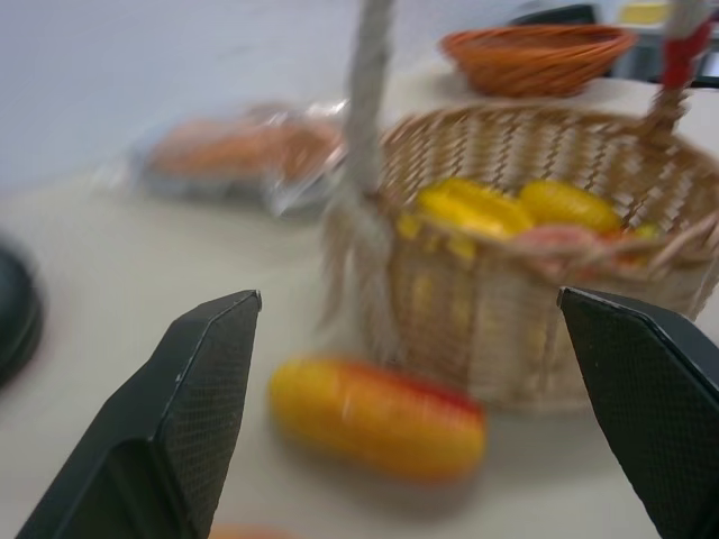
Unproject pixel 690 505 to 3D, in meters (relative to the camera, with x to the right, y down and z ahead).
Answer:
(0.047, 0.033, 0.062)

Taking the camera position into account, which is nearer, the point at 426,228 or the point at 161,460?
the point at 161,460

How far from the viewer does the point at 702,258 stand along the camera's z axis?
0.173 m

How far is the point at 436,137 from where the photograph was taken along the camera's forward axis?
318mm

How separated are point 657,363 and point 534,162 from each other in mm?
303

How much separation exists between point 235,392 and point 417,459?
135mm

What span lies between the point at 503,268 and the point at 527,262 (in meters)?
0.010

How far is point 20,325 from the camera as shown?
280mm

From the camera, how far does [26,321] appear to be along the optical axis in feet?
0.930

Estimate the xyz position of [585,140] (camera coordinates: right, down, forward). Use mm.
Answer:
(162, -94, 315)

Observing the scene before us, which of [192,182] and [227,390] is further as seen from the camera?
[192,182]

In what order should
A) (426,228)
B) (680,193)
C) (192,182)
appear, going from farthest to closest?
(192,182) > (680,193) > (426,228)

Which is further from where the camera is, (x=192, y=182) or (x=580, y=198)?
(x=192, y=182)

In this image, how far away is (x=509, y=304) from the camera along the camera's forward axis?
0.619 feet

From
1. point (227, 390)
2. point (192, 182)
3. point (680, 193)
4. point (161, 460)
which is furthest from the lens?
point (192, 182)

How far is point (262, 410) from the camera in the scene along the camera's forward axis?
23.2 cm

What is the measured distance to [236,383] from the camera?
0.083m

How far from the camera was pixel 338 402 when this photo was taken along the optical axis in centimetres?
20.5

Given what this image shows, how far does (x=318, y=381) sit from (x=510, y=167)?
0.235 meters

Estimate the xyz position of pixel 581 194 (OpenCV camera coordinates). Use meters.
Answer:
(0.161, -0.055, 0.319)

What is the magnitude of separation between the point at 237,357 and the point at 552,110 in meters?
0.313

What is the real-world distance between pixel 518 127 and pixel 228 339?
312 millimetres

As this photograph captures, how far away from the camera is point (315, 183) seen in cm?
41.7
